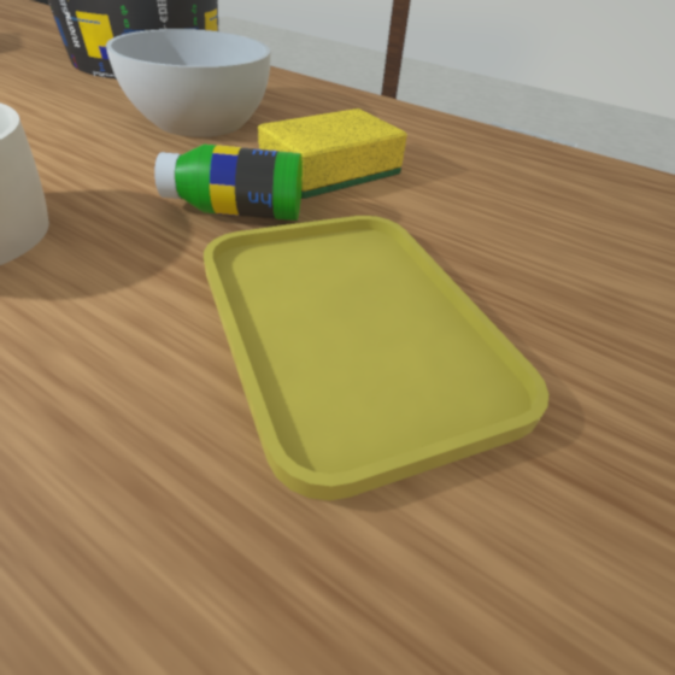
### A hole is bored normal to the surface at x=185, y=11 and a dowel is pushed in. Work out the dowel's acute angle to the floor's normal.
Around 86°.

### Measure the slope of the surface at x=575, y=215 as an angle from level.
Around 0°.

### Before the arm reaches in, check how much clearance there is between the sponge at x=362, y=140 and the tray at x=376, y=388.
Around 0.05 meters.

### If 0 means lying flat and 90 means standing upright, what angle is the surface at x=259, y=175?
Around 51°.

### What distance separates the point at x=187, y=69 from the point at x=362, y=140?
Around 0.15 meters.

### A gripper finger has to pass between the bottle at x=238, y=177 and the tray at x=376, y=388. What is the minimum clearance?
Around 0.01 meters.

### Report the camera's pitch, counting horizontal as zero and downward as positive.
Around 43°.

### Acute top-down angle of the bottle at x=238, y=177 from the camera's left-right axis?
Around 3°.

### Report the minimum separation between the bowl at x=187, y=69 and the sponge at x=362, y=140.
Around 0.05 meters.

